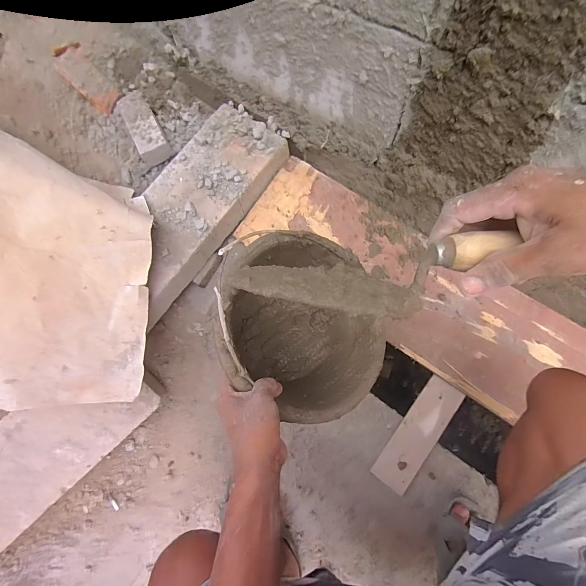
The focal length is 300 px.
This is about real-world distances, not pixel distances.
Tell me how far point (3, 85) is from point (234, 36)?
0.59 metres

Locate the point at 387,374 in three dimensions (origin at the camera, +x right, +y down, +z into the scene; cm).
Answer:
(33.6, 29.3, 105.8)

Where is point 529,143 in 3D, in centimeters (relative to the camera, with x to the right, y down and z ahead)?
(33.7, -21.3, 42.2)

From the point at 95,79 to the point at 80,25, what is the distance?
11.94 inches

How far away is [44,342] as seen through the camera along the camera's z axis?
505mm

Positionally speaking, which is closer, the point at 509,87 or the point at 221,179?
the point at 509,87

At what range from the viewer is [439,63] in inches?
16.16

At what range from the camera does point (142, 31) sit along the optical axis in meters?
0.75

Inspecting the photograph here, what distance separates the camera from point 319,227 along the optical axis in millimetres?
693

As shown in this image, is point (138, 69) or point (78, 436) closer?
point (78, 436)

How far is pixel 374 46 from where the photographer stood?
45.0 cm

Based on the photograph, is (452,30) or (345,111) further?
(345,111)

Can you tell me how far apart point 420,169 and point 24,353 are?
0.77 m

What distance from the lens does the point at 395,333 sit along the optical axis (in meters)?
0.65

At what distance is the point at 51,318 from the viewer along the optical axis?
513 millimetres

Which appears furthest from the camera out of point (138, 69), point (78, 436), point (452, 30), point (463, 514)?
point (138, 69)

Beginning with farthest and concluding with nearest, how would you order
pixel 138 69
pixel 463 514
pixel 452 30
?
pixel 138 69
pixel 463 514
pixel 452 30

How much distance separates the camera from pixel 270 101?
65.8cm

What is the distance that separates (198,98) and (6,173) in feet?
1.56

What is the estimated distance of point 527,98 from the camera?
1.249ft

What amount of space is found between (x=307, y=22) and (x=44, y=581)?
46.91 inches

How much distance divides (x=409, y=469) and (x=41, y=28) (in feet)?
5.07

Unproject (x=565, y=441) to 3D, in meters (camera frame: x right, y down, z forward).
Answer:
(0.379, 0.207, 0.412)
